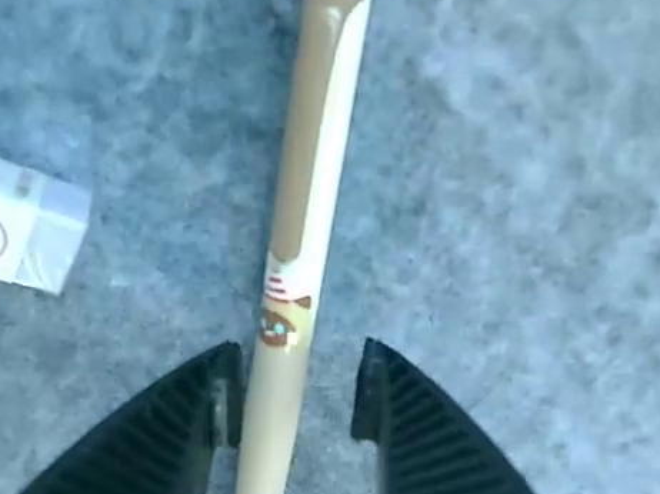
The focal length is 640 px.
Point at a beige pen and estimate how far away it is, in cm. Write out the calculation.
Location: (312, 156)
Opposite edges: (270, 236), (328, 245)
Span in the image = √((328 - 270)² + (245 - 236)²) = 59 px
Real span ≈ 1.1 cm
Distance = focal length · real span / span in the image = 640 · 1.1 / 59 = 11.9 cm
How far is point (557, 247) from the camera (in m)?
0.12
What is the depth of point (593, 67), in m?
0.11
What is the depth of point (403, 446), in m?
0.10
